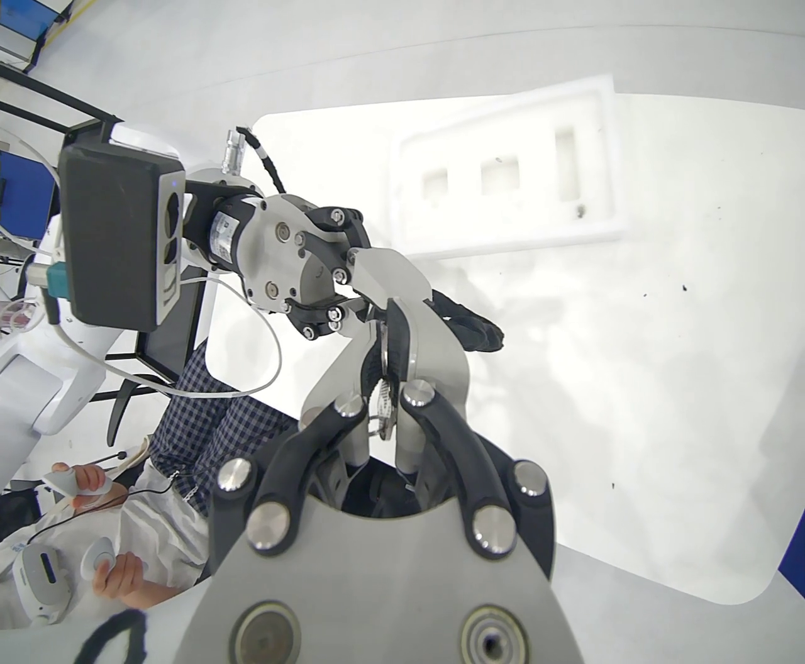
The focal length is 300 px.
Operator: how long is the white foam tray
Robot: about 30.7cm
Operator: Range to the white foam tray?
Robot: about 40.7cm
